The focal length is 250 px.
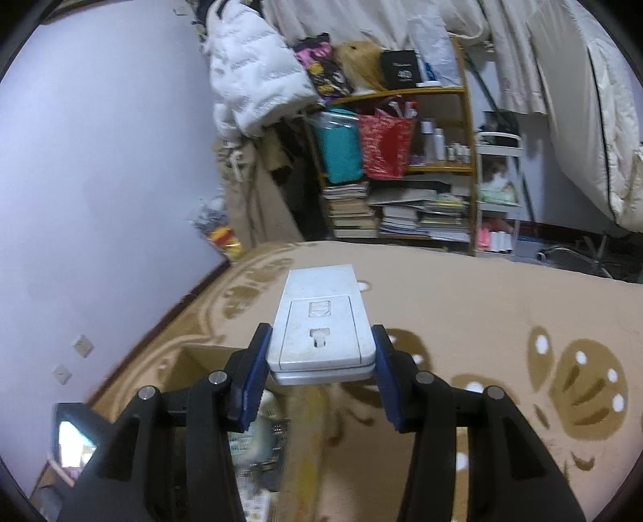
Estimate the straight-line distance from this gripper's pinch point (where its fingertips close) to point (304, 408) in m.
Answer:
0.089

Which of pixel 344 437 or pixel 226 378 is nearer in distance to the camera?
pixel 226 378

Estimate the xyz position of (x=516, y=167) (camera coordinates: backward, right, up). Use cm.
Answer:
(-85.5, 96.2, 48.7)

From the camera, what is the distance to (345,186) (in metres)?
1.051

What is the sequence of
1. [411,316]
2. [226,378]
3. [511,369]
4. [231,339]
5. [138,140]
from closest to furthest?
[226,378] → [511,369] → [411,316] → [231,339] → [138,140]

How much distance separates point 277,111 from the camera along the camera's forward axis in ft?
2.252

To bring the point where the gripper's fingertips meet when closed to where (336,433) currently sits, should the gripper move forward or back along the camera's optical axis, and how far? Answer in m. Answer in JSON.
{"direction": "forward", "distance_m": 0.100}

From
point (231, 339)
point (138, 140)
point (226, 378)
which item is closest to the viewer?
point (226, 378)

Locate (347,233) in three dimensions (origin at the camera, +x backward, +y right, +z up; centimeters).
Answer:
(-120.9, 13.2, 16.3)

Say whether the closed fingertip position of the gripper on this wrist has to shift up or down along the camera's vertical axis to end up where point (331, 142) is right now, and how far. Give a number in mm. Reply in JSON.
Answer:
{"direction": "up", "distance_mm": 534}

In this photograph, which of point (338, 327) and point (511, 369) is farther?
point (511, 369)

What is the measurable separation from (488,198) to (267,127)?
994mm

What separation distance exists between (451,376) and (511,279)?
0.218m

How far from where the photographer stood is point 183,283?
1169 millimetres

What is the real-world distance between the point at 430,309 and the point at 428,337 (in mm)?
51

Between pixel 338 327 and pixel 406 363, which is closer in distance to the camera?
pixel 406 363

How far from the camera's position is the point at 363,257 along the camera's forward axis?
1.589ft

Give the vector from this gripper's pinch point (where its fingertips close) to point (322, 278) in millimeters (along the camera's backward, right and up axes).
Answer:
(-21, 0, 30)

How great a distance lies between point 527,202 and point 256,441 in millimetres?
1444

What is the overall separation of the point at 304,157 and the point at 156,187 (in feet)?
2.500

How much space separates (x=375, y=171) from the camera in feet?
2.921

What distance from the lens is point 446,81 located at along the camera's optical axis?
636 millimetres

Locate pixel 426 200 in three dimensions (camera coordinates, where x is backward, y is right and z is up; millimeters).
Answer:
(-981, 462, 287)

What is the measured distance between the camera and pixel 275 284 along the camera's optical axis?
481mm

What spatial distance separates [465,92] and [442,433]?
3.309ft

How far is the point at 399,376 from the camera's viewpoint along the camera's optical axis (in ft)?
0.249

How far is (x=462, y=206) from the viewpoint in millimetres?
917
